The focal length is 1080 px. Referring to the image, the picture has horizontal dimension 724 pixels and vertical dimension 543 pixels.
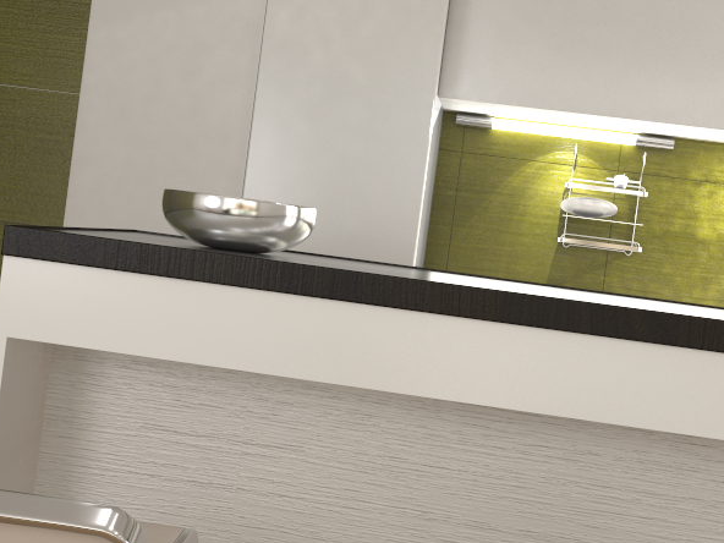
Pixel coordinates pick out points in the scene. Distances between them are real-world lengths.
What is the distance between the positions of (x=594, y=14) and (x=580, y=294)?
1326 mm

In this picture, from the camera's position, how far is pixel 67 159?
10.8 ft

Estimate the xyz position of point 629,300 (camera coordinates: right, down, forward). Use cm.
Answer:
(55, 6, 222)

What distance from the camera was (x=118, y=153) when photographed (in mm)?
3289

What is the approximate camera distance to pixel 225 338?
1.88 meters

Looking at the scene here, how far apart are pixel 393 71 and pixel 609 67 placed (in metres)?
0.65

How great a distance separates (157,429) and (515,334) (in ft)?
2.43

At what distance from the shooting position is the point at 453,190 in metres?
3.63

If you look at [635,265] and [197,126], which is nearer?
[197,126]

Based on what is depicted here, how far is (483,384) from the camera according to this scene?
5.97 feet

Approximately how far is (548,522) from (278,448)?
0.52m

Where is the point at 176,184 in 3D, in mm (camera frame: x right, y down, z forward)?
(-556, -263, 3267)

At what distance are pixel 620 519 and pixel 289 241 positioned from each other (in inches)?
32.2

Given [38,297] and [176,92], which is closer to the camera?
[38,297]

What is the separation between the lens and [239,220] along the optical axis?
6.75 feet

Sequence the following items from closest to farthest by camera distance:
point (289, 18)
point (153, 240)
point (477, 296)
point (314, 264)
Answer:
point (477, 296)
point (314, 264)
point (153, 240)
point (289, 18)

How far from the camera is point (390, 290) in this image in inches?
72.1

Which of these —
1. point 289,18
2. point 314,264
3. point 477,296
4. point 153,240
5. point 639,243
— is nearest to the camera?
point 477,296

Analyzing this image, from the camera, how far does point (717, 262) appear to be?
11.6 feet

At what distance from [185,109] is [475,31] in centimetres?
91

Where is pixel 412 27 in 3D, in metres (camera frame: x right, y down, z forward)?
(0.15, -0.72, 3.17)

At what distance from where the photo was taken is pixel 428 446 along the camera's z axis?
204 cm
